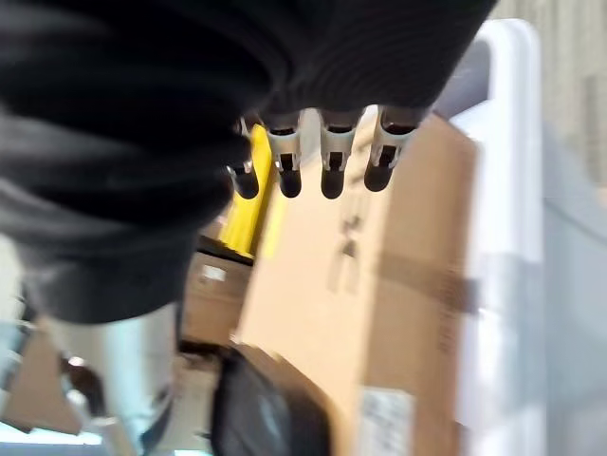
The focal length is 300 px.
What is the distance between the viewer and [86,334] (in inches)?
2.50

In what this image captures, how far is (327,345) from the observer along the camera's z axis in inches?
10.33

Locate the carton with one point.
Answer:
[379,275]

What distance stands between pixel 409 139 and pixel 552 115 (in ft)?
2.662

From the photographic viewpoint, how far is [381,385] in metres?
0.220

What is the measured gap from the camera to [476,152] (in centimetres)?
25.0

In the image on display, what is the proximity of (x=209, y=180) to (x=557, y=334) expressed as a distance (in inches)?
13.63

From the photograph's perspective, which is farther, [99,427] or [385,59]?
[99,427]

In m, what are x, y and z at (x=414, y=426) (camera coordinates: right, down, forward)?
(0.091, 0.133, 0.218)

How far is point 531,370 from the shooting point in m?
0.226

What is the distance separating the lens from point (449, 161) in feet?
0.804

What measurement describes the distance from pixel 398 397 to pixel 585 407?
24.2cm

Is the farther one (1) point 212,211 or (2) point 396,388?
(2) point 396,388

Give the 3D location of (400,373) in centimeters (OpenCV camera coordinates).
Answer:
(8.2, 9.7, 22.2)

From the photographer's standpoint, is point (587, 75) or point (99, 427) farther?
point (587, 75)

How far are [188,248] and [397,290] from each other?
7.81 inches

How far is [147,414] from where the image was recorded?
0.307ft

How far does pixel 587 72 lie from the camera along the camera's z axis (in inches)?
24.60
